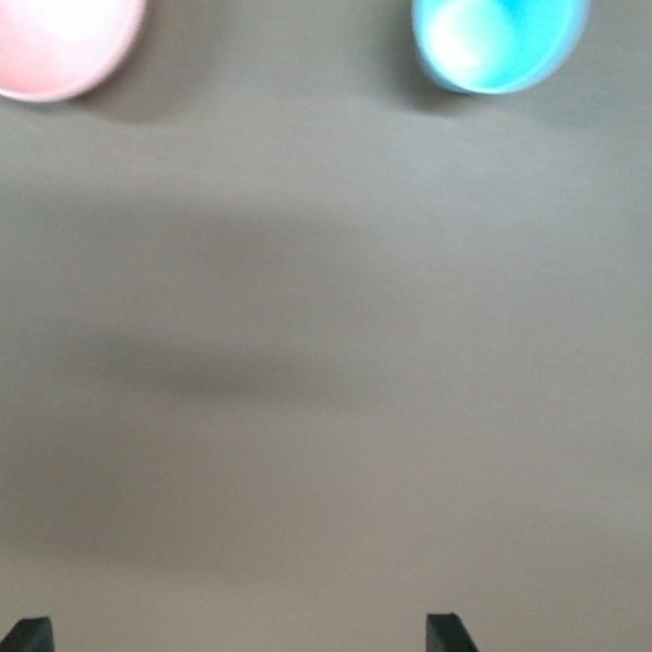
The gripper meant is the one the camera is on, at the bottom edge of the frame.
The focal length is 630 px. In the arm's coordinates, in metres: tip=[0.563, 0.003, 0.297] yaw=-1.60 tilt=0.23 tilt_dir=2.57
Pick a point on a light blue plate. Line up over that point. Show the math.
Light blue plate: at (496, 48)
Going straight down, the gripper lands at: (314, 350)
Offset right in the picture ≈ 0.107 m
Offset up in the picture ≈ 0.188 m
Picture right, in the arm's axes = (cos(yaw), sin(yaw)) = (cos(-1.60), sin(-1.60)) = (-0.029, -1.000)
Picture up, in the arm's axes = (-sin(yaw), cos(yaw)) = (1.000, -0.029)
Move = offset right × picture right + offset up × picture up = 0.107 × (-0.029, -1.000) + 0.188 × (1.000, -0.029) = (0.185, -0.112) m
New position = tip + move = (0.563, 0.003) + (0.185, -0.112) = (0.748, -0.109) m
Distance to move = √(0.185² + (-0.112)²) = 0.216 m
Lined up before moving (within 0.02 m)? 0.216 ≥ 0.02, so no
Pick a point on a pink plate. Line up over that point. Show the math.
Pink plate: at (31, 49)
Going straight down, the gripper lands at: (314, 350)
Offset right in the picture ≈ -0.180 m
Offset up in the picture ≈ 0.195 m
Picture right, in the arm's axes = (cos(yaw), sin(yaw)) = (cos(-1.60), sin(-1.60)) = (-0.029, -1.000)
Picture up, in the arm's axes = (-sin(yaw), cos(yaw)) = (1.000, -0.029)
Move = offset right × picture right + offset up × picture up = -0.180 × (-0.029, -1.000) + 0.195 × (1.000, -0.029) = (0.200, 0.174) m
New position = tip + move = (0.563, 0.003) + (0.200, 0.174) = (0.763, 0.177) m
Distance to move = √(0.200² + 0.174²) = 0.265 m
Lined up before moving (within 0.02 m)? 0.265 ≥ 0.02, so no
